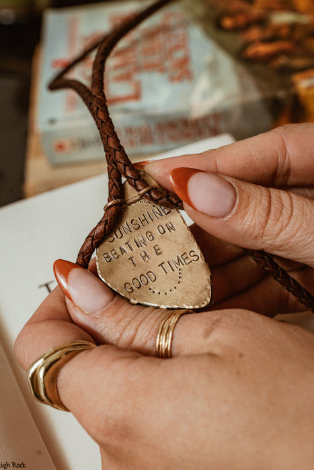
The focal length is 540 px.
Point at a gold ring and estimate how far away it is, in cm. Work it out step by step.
Location: (52, 370)
Edge pixels: (36, 399), (72, 341)
Apparent size = √((72 - 36)² + (399 - 341)²) = 68 px
Physical size ≈ 2.0 cm
Depth = focal length × physical size / apparent size = 540 × 2.0 / 68 = 15.9 cm
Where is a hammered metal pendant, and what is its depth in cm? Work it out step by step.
Location: (154, 258)
Edge pixels: (122, 216), (198, 307)
Apparent size = √((198 - 122)² + (307 - 216)²) = 119 px
Physical size ≈ 3.9 cm
Depth = focal length × physical size / apparent size = 540 × 3.9 / 119 = 17.7 cm
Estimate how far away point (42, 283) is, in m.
0.215
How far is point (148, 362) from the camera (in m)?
0.151
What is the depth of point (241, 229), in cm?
17.6
